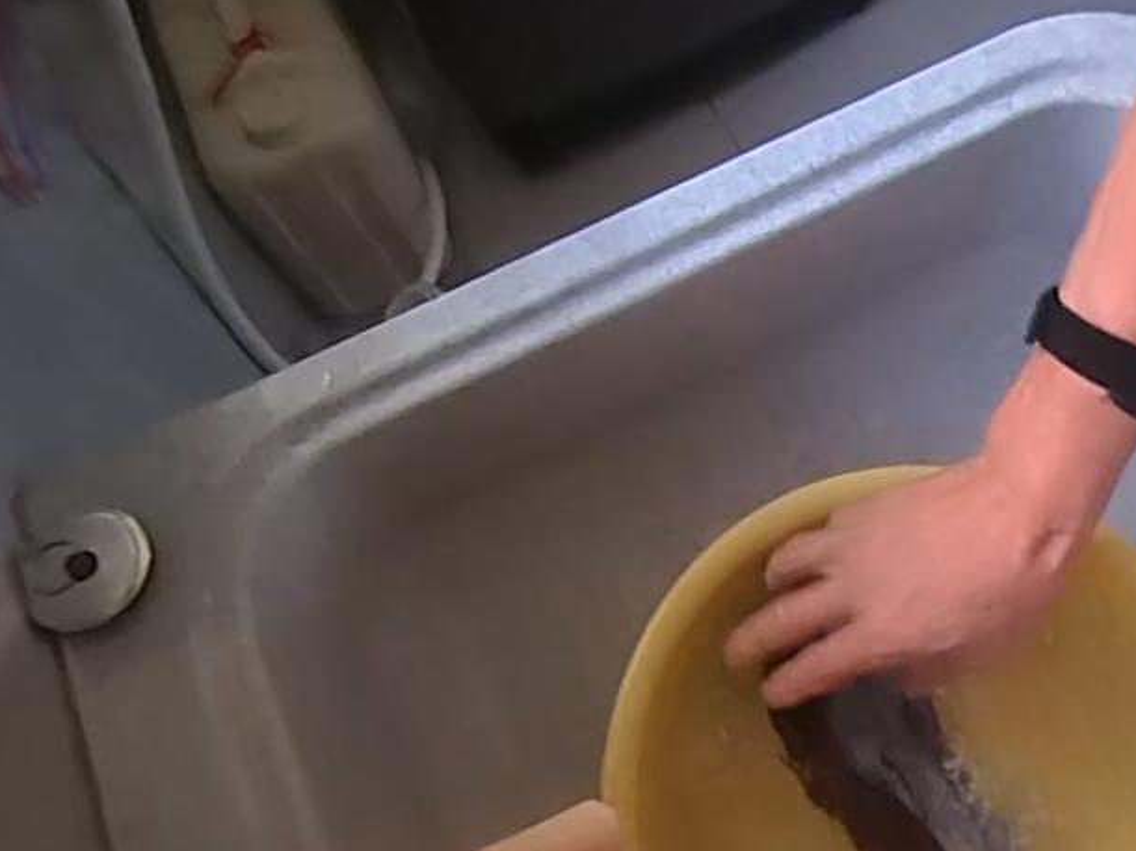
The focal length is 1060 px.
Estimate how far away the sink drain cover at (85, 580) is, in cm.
40.0
